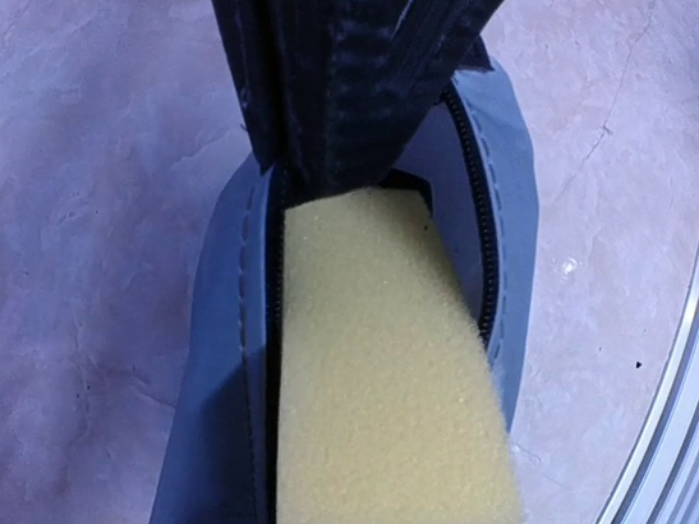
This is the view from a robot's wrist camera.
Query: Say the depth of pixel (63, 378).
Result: 17.3 cm.
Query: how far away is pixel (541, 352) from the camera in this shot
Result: 20.2 cm.
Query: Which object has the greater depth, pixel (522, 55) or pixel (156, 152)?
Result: Pixel (522, 55).
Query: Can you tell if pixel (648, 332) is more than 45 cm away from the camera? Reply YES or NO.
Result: NO.
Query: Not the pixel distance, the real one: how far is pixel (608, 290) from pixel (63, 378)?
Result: 27.4 cm.
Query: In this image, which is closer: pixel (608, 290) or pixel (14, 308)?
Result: Pixel (14, 308).
